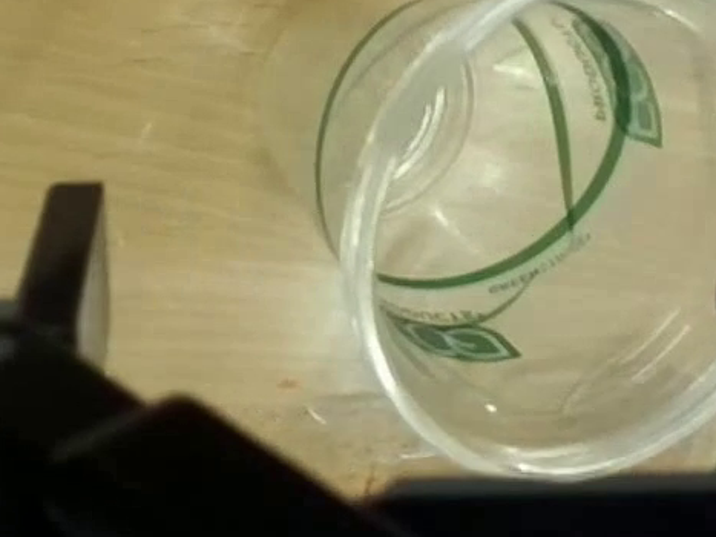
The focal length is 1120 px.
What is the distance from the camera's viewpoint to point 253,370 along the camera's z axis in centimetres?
31.1

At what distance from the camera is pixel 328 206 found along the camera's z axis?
301mm

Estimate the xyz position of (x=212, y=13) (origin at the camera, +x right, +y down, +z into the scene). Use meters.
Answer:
(-0.036, -0.064, 0.276)

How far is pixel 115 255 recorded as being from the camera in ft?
0.937

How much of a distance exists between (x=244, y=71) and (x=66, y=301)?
172mm

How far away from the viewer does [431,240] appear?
32.1cm

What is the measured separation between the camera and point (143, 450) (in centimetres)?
8.9

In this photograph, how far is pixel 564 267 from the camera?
0.340 metres

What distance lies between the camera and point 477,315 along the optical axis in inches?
13.14

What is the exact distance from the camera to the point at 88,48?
26.6 centimetres

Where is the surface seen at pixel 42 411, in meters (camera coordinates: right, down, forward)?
(-0.028, 0.013, 0.097)

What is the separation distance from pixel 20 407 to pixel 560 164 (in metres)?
0.252

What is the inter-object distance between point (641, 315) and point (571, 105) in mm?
69

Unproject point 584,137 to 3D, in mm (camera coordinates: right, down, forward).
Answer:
(64, -38, 329)

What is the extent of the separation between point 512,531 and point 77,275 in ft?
0.196

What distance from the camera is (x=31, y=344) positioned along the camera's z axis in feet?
0.350
